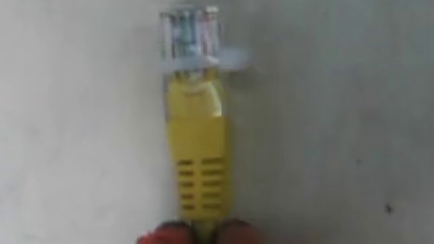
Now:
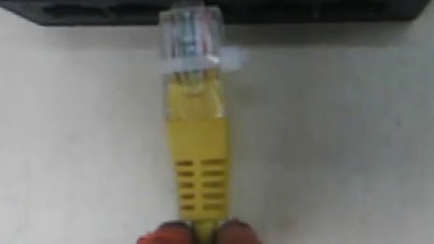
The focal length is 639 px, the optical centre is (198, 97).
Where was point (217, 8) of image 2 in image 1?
moved
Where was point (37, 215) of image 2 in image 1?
[104, 111]
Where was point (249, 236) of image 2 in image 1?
on the gripper
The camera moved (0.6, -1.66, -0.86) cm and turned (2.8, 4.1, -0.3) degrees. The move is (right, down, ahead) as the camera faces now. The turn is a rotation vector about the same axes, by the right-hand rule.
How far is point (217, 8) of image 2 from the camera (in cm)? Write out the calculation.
In image 1: it moved, so can't triangulate
Depth by eye ~ 11.2 cm
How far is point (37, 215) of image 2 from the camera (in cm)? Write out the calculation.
In image 1: (104, 111)
Lens distortion: small
Without the rotation = (104, 111) rotated by (-2.8, -4.1, 0.3) degrees = (56, 142)
Parallax in y = 142 - 215 = -73 px
Pixels from centre = 142 - 97 = 45 px
Depth = (focal length * move down - pixels from centre * move ahead) / parallax = (639 * (-1.66) - 45 * (-0.86)) / (-73) = (-1060.74 - (-38.7)) / (-73) = -1022.04 / (-73) = 14.0 cm
